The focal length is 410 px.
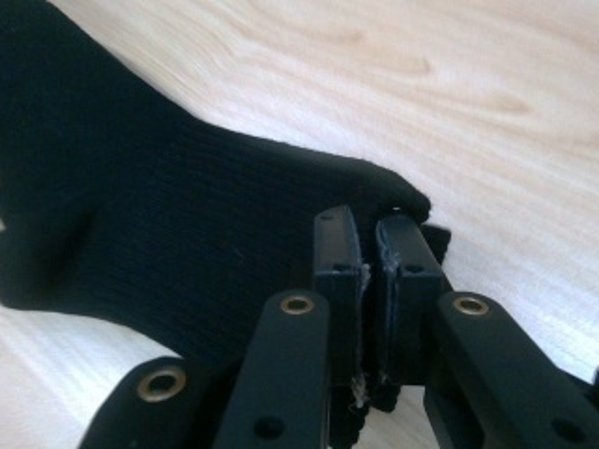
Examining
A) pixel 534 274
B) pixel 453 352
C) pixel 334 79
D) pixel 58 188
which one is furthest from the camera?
pixel 334 79

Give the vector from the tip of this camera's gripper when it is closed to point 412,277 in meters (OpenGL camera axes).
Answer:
(0.006, -0.003, 0.038)

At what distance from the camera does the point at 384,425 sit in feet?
0.448

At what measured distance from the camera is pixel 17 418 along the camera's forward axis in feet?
0.503

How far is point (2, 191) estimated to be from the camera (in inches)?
7.50

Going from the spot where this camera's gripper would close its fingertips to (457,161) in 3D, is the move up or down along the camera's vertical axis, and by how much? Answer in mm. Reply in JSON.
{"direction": "up", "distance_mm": 34}

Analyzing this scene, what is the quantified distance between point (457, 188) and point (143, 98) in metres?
0.145

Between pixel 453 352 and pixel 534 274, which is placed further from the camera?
pixel 534 274

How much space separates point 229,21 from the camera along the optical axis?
0.233 m

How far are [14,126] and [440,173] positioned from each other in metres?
0.196

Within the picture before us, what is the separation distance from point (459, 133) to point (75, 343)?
0.184 meters

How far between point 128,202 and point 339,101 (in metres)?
0.107

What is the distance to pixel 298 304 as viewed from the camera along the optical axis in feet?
0.240

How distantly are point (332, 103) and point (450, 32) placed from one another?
0.254 feet

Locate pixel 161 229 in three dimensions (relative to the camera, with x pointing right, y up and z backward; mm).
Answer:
(-51, -2, -154)

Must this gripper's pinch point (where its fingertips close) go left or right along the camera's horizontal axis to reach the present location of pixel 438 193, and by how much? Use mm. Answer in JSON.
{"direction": "right", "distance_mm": 45}

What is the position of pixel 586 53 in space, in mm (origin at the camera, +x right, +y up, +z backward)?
(143, 85, -194)

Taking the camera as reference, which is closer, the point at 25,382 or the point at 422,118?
the point at 25,382

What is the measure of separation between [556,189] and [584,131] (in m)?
0.035

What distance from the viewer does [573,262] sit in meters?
0.151

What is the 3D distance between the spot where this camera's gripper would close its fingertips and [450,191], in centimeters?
8.0

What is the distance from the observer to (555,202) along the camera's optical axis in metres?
0.162

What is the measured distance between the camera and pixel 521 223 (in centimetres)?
16.1

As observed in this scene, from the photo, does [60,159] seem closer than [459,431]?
No

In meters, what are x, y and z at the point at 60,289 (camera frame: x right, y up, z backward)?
(-0.092, -0.025, -0.161)

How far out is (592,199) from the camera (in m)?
0.161

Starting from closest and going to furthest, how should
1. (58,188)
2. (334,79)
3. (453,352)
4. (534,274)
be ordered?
(453,352) → (534,274) → (58,188) → (334,79)
